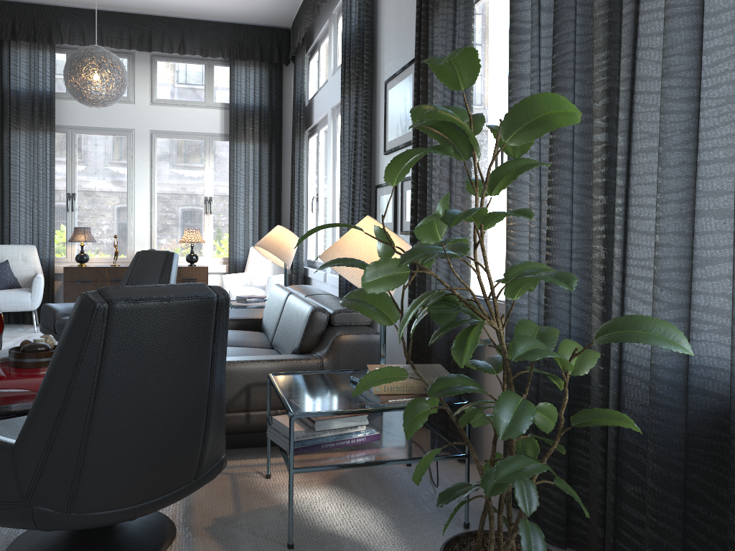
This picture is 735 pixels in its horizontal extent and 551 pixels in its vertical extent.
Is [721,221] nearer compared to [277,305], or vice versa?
[721,221]

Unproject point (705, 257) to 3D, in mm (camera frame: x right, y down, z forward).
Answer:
(767, 18, 1442)

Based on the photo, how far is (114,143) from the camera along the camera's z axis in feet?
22.6

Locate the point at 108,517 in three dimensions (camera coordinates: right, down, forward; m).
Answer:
(-0.66, 0.69, 1.63)

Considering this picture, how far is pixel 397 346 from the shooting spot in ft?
12.5

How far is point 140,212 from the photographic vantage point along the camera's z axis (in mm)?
6960

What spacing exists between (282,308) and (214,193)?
395cm

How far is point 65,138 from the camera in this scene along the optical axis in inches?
266

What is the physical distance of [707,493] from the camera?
4.73ft

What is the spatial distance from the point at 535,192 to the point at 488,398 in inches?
38.8

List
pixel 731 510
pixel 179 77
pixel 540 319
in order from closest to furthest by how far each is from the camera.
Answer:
pixel 731 510, pixel 540 319, pixel 179 77

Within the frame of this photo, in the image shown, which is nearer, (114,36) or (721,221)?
(721,221)

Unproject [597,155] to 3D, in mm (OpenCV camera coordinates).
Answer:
(642, -264, 1774)

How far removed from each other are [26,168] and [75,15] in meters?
1.66

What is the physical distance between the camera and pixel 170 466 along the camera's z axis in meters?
1.69

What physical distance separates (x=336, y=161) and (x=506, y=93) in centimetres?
309

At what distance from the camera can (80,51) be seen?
17.2 feet

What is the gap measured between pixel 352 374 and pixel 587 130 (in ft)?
3.90

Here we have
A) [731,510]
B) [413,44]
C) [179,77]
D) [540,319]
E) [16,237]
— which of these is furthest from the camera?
[179,77]

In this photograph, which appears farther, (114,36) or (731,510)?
(114,36)

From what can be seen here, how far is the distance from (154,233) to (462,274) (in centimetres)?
516

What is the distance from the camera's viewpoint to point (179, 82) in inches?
278

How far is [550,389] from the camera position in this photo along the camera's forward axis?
1949mm
